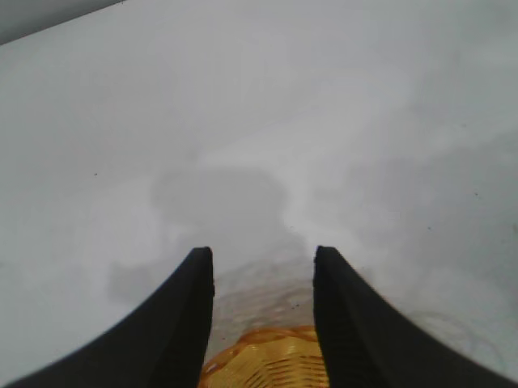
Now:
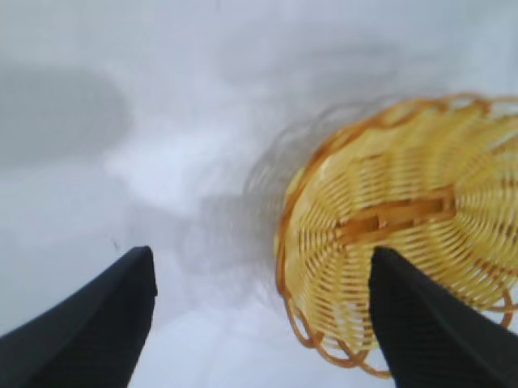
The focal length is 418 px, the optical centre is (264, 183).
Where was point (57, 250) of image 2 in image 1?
out of view
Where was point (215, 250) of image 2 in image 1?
out of view
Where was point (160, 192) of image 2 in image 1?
out of view
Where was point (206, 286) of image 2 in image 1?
out of view
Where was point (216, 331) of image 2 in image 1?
out of view
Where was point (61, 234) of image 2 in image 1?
out of view
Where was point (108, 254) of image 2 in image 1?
out of view
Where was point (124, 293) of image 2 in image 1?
on the gripper
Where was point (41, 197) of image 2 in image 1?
out of view
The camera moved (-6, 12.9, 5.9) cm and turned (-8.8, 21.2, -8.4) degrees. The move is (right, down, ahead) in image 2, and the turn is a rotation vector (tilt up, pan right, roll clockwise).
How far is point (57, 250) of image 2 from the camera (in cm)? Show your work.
Same point in image 1: out of view, so can't triangulate
Depth by eye ≈ 18.4 cm
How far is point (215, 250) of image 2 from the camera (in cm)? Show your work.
Same point in image 1: out of view, so can't triangulate
Depth by eye ≈ 20.6 cm
